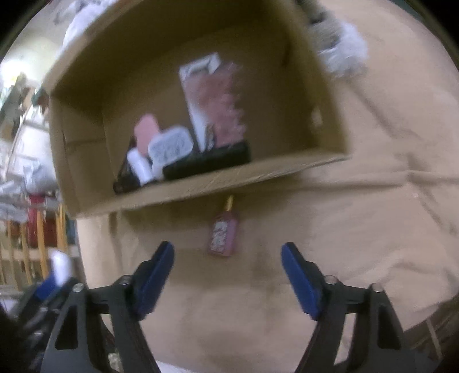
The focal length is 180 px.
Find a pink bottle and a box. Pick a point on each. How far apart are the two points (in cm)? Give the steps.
Pink bottle: pixel (225, 225), depth ≈ 17.2 cm
Box: pixel (118, 73), depth ≈ 16.7 cm
Difference in the image plane ≈ 25.7 cm
Depth difference = 17.2 - 16.7 = 0.5 cm
Distance = sqrt(difference in the image plane^2 + depth difference^2) = sqrt(25.7^2 + 0.5^2) = 25.7 cm
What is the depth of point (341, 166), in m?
0.15
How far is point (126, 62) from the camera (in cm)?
15.1
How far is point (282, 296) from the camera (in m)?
0.15
